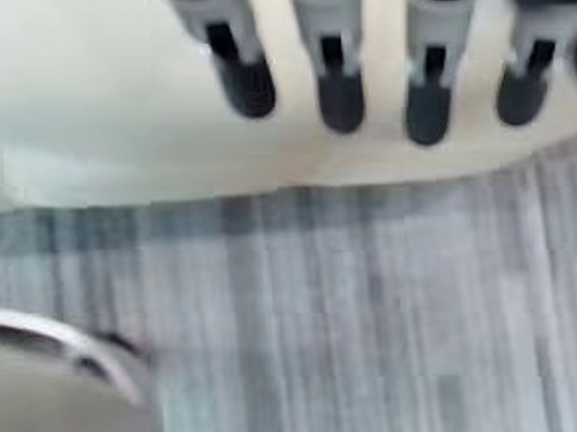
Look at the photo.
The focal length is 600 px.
(1) Checking: how far is point <488, 375> from my camera right now?
1: 14.3 centimetres 2: 29.2 centimetres 3: 59.4 centimetres
Solution: 3
(2) please estimate depth for point <248, 391>
1: 26.6 centimetres 2: 56.0 centimetres
Solution: 2
(3) Quick one: depth of point <514, 78>?
1: 30.3 centimetres 2: 10.3 centimetres 3: 52.1 centimetres 4: 17.7 centimetres
Solution: 4
(4) the depth at point <542, 24>?
1: 31.3 centimetres 2: 15.1 centimetres
Solution: 2
(5) Which of point <453, 393> or point <274, 4> is the shorter distance from the camera?
1: point <274, 4> 2: point <453, 393>
Solution: 1
(6) i need the depth for point <443, 96>
1: 12.3 centimetres 2: 18.4 centimetres 3: 27.5 centimetres 4: 41.2 centimetres
Solution: 2
(7) how far point <274, 4> from point <443, 96>
1: 7.7 centimetres 2: 4.8 centimetres 3: 12.3 centimetres
Solution: 1
